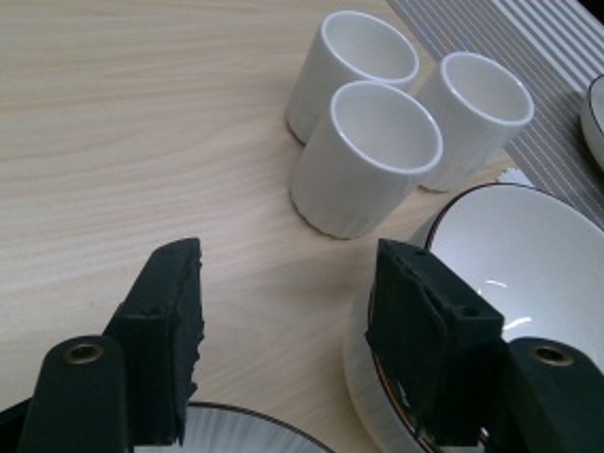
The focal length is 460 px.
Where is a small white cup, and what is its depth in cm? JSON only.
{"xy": [362, 49], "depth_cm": 29.1}
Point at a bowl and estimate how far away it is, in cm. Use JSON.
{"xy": [517, 243], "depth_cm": 19.3}
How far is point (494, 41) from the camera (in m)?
0.45
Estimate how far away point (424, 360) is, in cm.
8.1
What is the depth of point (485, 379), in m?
0.08
